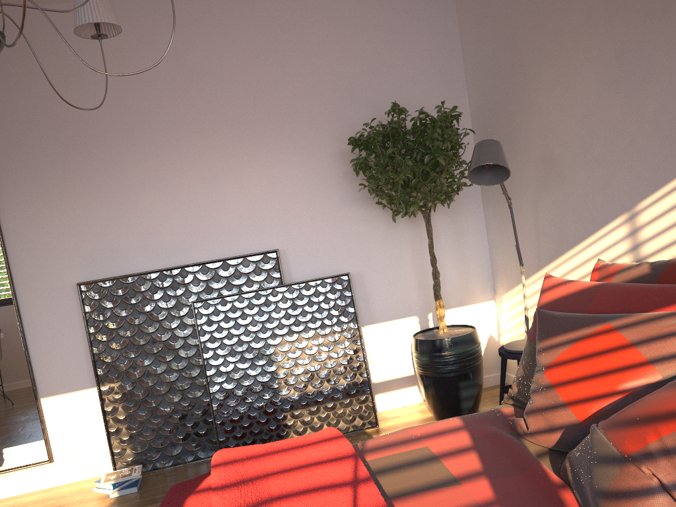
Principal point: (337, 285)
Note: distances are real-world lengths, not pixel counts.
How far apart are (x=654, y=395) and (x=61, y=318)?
131 inches

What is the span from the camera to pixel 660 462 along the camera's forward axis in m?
1.26

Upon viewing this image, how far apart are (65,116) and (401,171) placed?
6.82 ft

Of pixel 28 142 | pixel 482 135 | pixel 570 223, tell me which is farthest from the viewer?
pixel 482 135

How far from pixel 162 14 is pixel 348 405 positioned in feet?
8.93

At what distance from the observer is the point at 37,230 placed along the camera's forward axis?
3.58 meters

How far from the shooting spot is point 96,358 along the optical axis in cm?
359

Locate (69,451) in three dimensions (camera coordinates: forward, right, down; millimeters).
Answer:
(3703, -1700, 1049)

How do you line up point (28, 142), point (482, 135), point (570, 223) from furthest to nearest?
point (482, 135)
point (28, 142)
point (570, 223)

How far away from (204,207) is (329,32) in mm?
1420

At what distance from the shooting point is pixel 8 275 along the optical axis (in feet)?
11.6

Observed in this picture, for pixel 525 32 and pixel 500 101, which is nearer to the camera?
pixel 525 32

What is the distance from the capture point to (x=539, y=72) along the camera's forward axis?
10.5 feet

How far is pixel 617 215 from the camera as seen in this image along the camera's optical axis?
9.16ft

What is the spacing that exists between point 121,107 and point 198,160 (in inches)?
21.9

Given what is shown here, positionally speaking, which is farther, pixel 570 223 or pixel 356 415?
pixel 356 415

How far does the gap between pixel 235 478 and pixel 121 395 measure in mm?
2125

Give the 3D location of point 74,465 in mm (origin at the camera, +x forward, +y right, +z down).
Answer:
(3713, -1675, 1140)

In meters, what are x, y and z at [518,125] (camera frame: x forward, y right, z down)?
(3.50, 1.08, -0.96)

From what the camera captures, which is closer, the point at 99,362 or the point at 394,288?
the point at 99,362

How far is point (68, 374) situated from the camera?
367cm

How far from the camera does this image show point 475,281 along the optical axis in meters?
4.18

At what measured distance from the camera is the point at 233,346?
3664 mm
